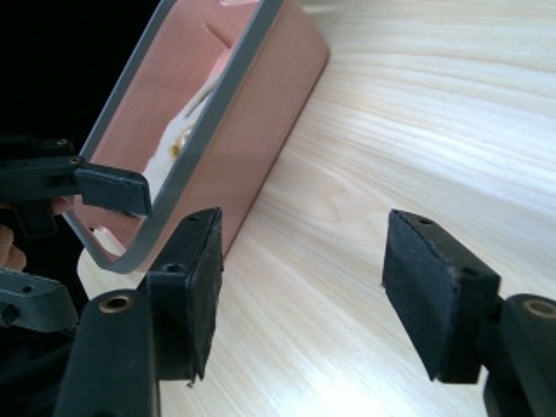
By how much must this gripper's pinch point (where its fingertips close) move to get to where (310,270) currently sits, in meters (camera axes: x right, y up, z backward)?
(0.017, -0.038, -0.159)

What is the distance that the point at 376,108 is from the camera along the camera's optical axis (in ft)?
0.933

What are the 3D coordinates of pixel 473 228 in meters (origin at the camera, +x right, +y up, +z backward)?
(0.109, -0.011, -0.213)

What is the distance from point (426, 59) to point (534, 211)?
133mm

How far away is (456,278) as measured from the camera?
71 mm

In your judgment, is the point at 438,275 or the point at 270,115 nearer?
the point at 438,275

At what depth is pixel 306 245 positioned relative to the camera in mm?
281

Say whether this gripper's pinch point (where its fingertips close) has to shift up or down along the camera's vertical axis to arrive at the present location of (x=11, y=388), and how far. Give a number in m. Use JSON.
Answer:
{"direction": "down", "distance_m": 0.021}

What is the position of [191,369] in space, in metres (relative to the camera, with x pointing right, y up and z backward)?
(-0.017, -0.032, -0.074)

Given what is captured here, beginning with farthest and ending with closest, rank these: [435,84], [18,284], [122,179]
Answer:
[435,84]
[122,179]
[18,284]

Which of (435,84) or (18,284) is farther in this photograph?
(435,84)

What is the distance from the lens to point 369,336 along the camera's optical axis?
22.8 centimetres

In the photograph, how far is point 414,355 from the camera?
0.209 m

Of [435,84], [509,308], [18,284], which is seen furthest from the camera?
[435,84]

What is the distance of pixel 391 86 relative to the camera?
0.282 metres

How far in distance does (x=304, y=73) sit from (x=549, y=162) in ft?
0.625

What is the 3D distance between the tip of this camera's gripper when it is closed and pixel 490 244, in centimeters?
14.2

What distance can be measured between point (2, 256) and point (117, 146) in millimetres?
220

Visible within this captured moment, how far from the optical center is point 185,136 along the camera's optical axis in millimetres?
337

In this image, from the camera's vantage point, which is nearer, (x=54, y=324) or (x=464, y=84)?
(x=54, y=324)

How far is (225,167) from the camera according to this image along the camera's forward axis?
0.293 metres

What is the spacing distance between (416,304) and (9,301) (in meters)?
0.141

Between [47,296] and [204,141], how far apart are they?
15.7 cm

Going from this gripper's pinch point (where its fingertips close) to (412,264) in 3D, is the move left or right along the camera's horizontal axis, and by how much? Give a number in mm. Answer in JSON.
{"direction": "right", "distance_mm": 26}

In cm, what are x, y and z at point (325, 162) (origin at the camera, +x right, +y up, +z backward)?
(3.7, 3.6, -29.7)

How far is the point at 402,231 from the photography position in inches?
3.74

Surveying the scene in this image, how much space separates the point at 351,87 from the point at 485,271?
261 mm
